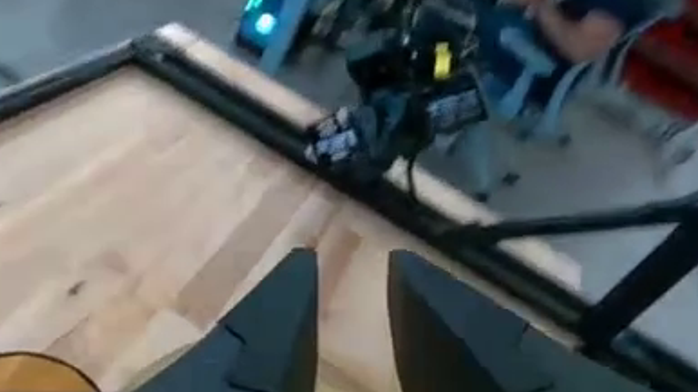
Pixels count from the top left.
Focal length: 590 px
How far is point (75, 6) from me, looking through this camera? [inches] Depth: 103.6 inches.
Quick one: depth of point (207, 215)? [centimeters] Point (207, 215) sits about 65.6 centimeters away.
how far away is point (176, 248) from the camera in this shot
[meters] The camera is 0.597 meters from point (176, 248).
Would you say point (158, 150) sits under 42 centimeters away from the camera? no
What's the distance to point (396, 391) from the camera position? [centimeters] Around 59.3 centimeters.
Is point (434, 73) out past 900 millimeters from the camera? no
